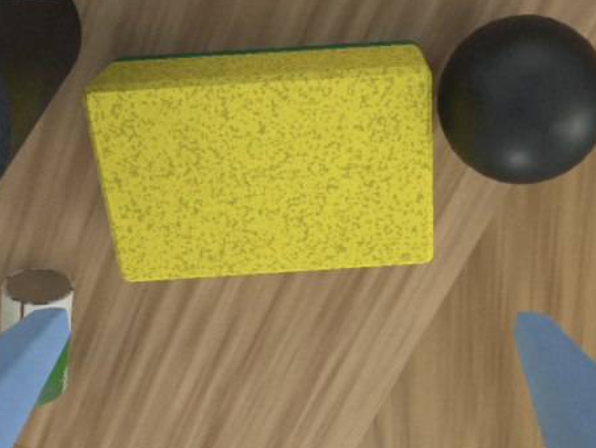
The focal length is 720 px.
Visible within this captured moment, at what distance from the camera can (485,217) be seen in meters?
0.29

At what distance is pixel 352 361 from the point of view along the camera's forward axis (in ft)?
1.05

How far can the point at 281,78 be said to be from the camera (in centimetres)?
22.5

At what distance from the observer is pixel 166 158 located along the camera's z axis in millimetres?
238

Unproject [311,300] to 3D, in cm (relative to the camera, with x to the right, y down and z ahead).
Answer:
(0.6, 3.2, 30.7)

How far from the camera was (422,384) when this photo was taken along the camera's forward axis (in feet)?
1.07

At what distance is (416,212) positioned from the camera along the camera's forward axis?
0.799ft

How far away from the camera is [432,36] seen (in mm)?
254

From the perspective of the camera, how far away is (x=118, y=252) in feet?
0.84
